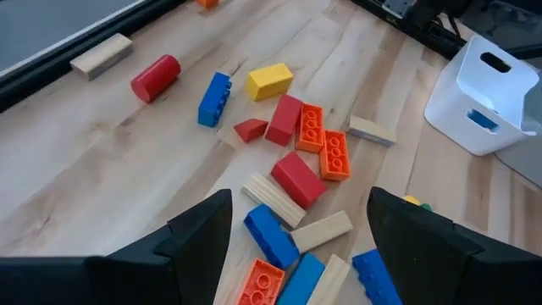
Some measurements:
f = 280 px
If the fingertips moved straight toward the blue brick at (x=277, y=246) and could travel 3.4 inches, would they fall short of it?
yep
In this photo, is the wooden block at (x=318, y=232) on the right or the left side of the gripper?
right
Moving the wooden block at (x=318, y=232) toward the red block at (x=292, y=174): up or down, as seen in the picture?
up
